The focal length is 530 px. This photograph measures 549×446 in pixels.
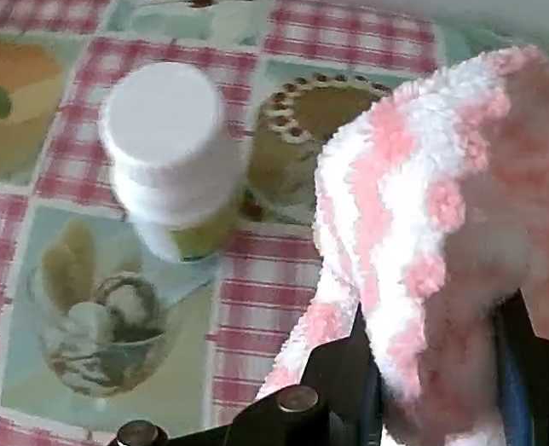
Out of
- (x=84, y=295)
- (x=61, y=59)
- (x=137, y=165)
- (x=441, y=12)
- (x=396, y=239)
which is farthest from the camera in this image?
(x=441, y=12)

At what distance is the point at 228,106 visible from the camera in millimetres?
320

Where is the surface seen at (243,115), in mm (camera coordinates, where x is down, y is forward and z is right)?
(-65, 318, -20)

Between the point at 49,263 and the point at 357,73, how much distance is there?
226mm

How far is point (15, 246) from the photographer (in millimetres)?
275

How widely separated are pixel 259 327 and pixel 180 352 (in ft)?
0.141

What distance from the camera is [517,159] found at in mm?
93

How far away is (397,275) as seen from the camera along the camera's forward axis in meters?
0.090

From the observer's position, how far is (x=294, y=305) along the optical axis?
26.9 centimetres

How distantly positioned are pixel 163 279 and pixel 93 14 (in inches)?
8.02

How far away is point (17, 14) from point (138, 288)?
236 mm

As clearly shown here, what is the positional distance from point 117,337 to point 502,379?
0.212 meters

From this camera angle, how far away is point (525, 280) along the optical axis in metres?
0.098

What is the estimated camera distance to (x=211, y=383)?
0.251 m

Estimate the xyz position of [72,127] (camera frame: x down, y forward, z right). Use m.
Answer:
(-0.054, 0.309, -0.130)

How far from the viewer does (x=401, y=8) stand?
383mm

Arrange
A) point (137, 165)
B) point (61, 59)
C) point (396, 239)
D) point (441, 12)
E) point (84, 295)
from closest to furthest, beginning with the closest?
1. point (396, 239)
2. point (137, 165)
3. point (84, 295)
4. point (61, 59)
5. point (441, 12)

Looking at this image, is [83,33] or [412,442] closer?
[412,442]

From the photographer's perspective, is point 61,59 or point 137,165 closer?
point 137,165

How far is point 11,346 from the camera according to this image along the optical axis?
25.3 cm

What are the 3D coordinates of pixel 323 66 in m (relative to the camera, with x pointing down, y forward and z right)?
(-0.103, 0.334, 0.030)

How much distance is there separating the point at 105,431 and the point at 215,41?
24.7 centimetres

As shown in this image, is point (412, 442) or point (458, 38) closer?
point (412, 442)
